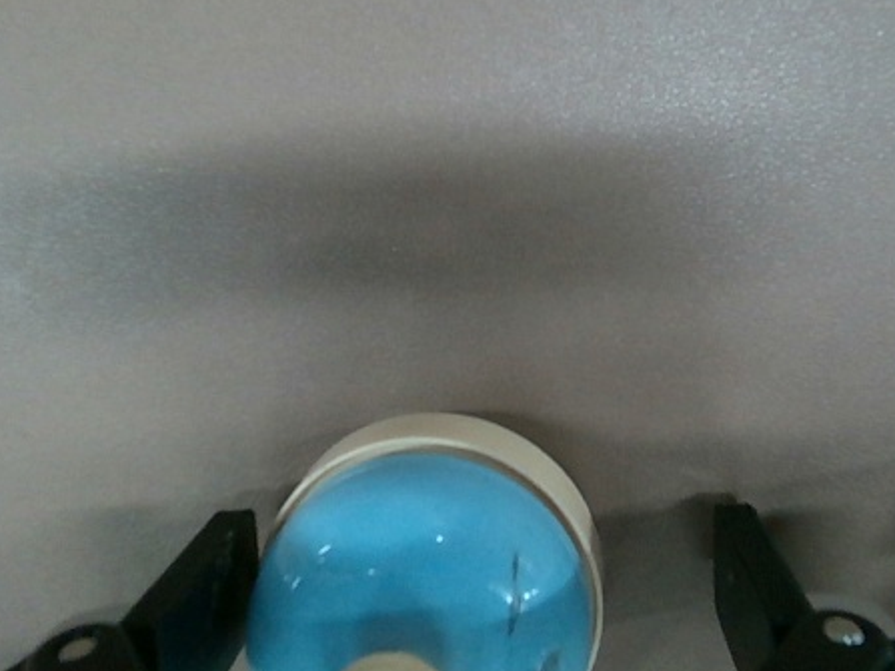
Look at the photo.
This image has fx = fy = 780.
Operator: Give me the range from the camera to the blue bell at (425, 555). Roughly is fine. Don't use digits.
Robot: Twelve centimetres
